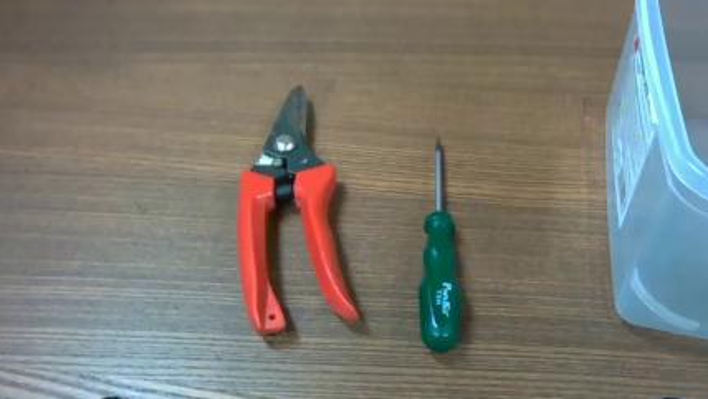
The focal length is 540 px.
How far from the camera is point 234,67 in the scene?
0.390 meters

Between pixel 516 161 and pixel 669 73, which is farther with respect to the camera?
pixel 516 161

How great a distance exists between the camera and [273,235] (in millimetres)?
279

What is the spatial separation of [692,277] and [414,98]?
0.208 metres

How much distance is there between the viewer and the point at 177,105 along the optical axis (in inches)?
14.27

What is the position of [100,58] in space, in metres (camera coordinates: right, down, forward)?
(-0.181, -0.100, 0.405)

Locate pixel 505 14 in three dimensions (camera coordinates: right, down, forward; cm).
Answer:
(11.9, -14.5, 42.0)

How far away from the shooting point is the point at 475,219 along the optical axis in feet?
0.915

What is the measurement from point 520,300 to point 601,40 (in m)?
0.244

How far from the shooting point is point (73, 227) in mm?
294

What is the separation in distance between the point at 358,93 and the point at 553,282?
180 mm

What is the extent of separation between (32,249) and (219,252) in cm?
9.7

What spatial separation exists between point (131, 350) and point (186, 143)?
138 millimetres

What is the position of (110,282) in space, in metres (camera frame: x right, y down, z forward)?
(-0.117, 0.040, 0.267)

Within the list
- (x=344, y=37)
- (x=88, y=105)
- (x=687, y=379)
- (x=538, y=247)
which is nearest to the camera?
(x=687, y=379)

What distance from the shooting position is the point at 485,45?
39.2cm

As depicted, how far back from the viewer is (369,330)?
0.783 feet

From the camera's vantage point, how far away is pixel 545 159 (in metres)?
0.306

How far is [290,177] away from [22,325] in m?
0.142

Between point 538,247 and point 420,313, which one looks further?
point 538,247

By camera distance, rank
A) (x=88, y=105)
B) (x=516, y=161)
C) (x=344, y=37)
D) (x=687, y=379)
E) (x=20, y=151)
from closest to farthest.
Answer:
(x=687, y=379), (x=516, y=161), (x=20, y=151), (x=88, y=105), (x=344, y=37)

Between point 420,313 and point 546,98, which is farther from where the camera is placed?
point 546,98

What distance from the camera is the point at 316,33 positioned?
1.359 ft
